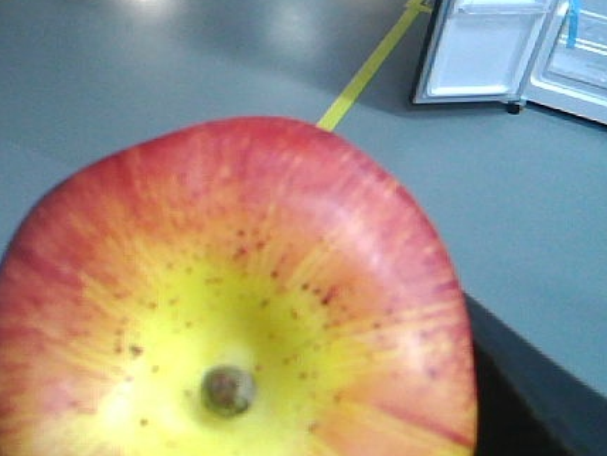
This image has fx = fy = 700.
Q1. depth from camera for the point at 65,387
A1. 8.4 cm

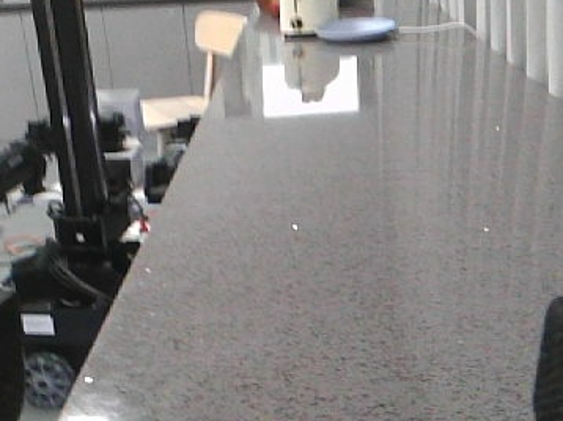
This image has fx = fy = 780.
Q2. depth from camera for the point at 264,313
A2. 75.3 cm

